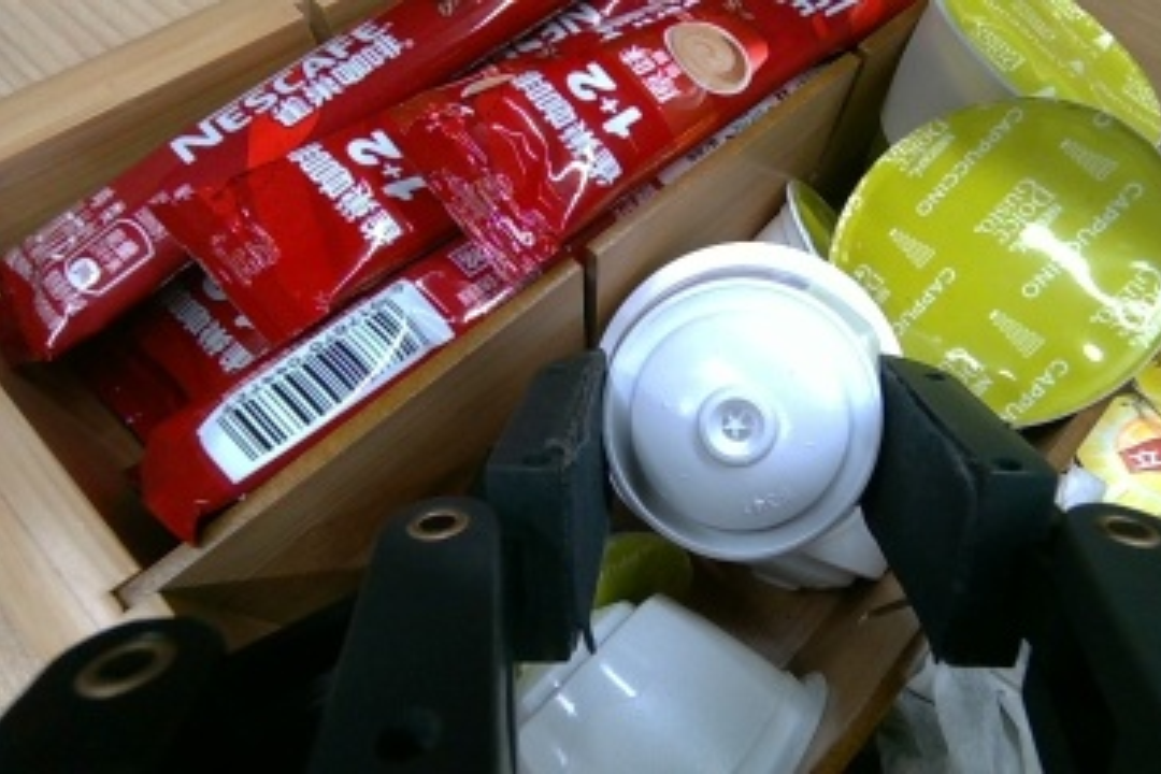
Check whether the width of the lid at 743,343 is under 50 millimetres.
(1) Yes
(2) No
(1) Yes

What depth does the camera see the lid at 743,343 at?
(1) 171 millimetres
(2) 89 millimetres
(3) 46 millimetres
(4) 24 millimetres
(2) 89 millimetres

